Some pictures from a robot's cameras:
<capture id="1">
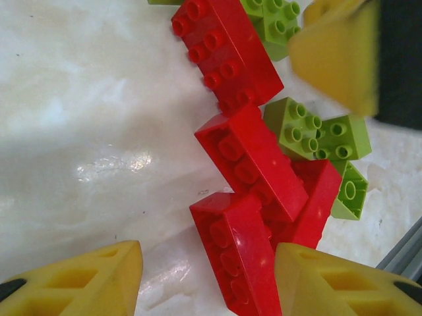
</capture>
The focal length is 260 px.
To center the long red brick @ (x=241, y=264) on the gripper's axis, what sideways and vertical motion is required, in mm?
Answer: Right: 15 millimeters and down: 21 millimeters.
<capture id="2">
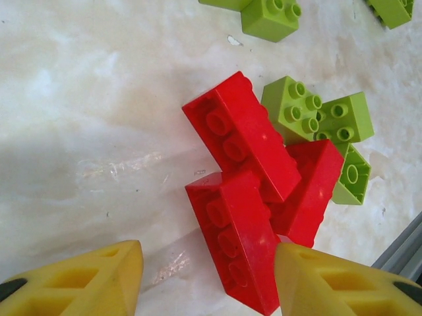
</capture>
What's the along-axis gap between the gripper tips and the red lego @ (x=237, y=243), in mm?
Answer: 17 millimeters.
